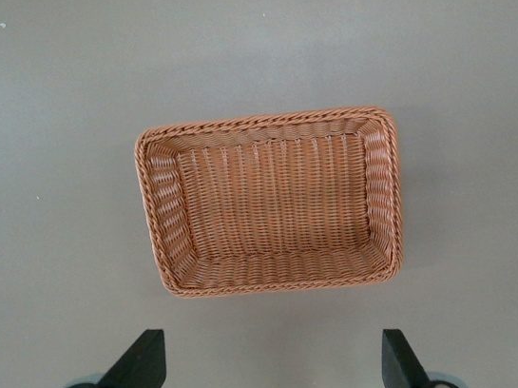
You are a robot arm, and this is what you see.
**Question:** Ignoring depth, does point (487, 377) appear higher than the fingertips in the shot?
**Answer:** no

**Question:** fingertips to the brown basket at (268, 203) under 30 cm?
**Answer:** no

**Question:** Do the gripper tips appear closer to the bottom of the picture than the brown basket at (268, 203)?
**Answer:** yes

